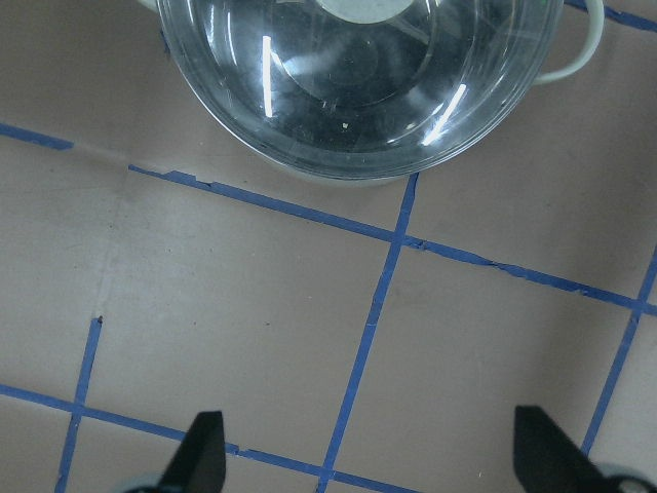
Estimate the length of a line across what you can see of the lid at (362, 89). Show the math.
Real size ≈ 19.6 cm
Endpoints: (194, 89), (526, 89)
Size in pixels = 526 - 194 = 332 px
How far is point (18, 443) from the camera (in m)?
0.450
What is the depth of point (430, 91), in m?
0.373
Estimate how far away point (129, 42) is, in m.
0.408
